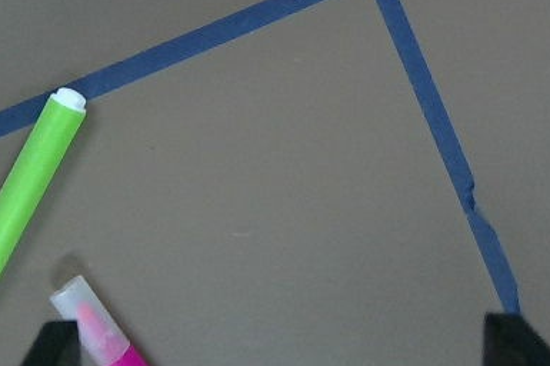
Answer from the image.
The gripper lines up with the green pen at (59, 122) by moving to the left.
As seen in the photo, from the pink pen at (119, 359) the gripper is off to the right.
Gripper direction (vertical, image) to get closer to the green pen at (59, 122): up.
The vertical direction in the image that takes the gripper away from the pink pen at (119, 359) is up.
